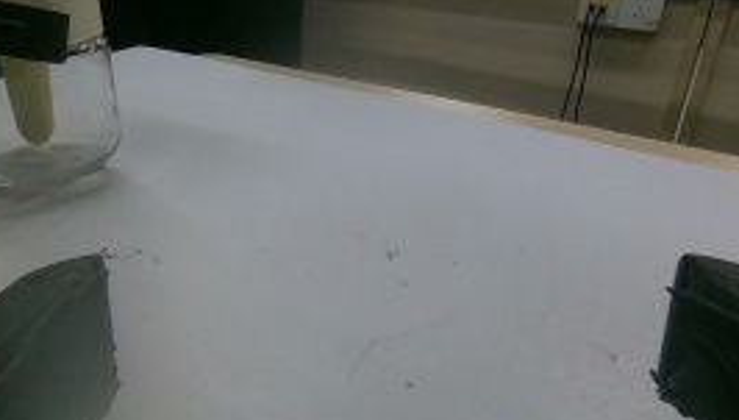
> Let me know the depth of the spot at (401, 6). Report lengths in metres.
1.635 metres
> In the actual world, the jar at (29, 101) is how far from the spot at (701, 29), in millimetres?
1396 millimetres
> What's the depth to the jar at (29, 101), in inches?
11.5 inches
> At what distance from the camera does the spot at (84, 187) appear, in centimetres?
33.2 centimetres
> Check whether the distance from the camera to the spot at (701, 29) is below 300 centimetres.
Yes
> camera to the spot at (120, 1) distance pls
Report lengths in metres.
1.025 metres
